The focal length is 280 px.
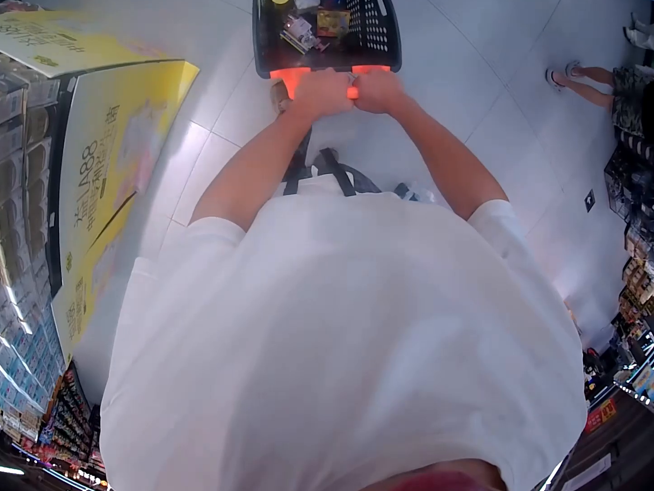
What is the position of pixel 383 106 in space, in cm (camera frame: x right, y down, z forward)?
(10.0, -23.7, 43.1)

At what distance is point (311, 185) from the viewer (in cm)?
52.8

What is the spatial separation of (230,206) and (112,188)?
103.9cm

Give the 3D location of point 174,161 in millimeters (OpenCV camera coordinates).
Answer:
(-801, -433, 1267)

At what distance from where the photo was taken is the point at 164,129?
1113mm

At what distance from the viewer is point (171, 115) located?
1.086 meters

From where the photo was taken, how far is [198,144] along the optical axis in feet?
4.063

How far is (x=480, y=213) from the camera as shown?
30.0 centimetres

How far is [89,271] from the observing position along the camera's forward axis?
100.5cm

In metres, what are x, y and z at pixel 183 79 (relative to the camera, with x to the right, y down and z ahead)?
(-0.661, -0.760, 1.001)

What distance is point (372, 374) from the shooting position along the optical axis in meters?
0.169

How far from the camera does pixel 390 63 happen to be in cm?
62.3

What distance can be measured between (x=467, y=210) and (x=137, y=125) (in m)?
1.221

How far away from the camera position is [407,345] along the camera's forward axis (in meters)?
0.190

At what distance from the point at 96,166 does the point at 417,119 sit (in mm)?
957
